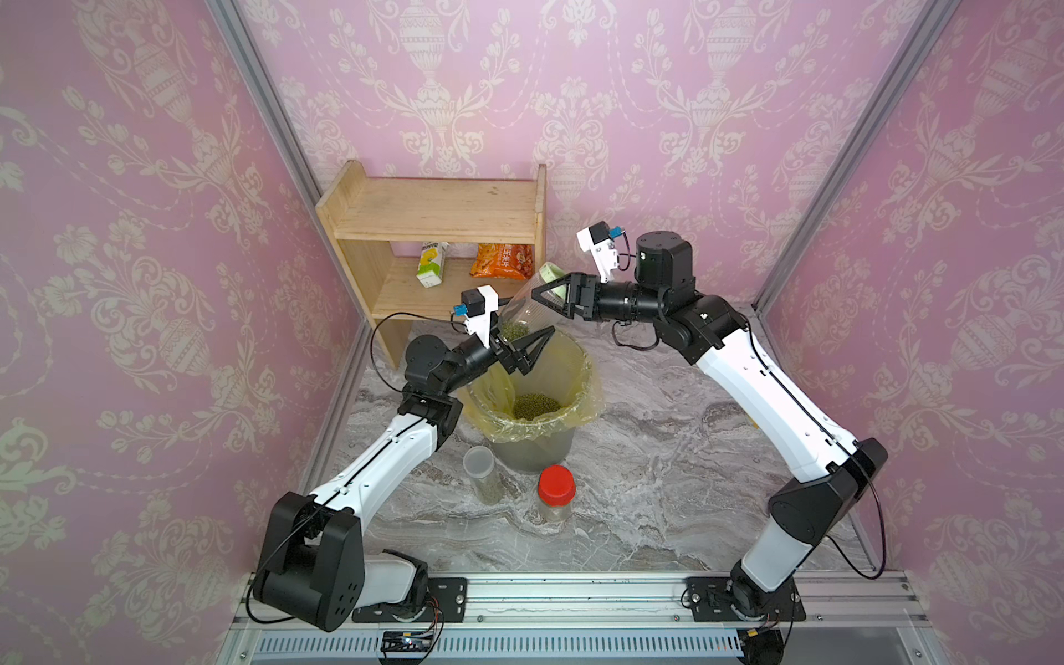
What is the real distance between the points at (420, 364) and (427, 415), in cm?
8.1
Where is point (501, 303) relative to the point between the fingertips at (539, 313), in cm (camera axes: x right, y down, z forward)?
-6.4, -1.6, 0.5
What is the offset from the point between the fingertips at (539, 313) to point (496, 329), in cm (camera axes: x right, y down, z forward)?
-6.8, 2.8, -3.1
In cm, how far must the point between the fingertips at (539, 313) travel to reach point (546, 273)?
8.6
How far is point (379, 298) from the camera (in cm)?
96.2
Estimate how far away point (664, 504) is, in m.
0.866
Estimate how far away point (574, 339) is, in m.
0.799
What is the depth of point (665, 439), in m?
0.960
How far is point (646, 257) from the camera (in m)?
0.527
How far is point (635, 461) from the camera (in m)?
0.926
